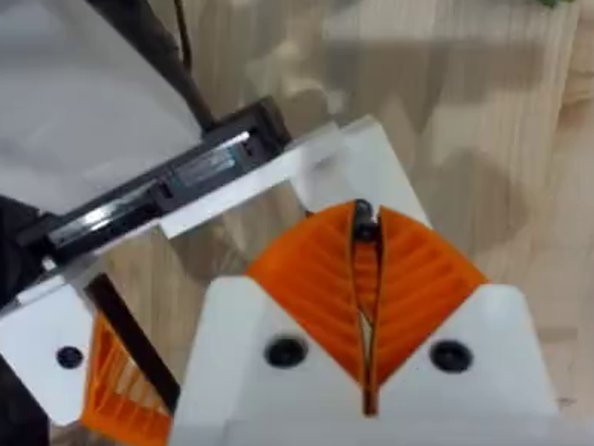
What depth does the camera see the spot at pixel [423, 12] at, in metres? roughly 0.352 m
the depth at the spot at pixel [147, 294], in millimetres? roughly 434 mm
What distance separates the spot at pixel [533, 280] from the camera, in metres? roughly 0.392 m
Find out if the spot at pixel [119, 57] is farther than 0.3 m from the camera no
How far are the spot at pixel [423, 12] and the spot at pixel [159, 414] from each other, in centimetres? roughly 27.9 cm
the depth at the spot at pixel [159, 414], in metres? roughly 0.253 m
